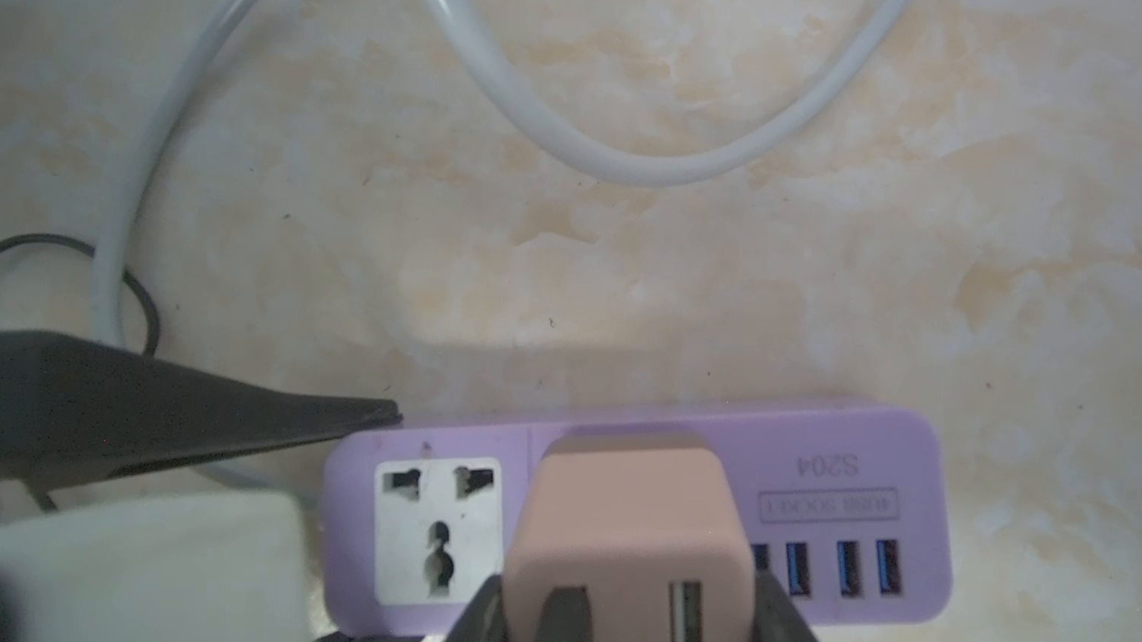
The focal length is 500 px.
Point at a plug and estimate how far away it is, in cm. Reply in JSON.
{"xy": [628, 524], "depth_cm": 8.4}
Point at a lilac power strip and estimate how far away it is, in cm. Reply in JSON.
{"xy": [831, 466], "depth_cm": 12.1}
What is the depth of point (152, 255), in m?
0.167
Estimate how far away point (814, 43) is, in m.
0.163
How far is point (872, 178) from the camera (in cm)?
15.9
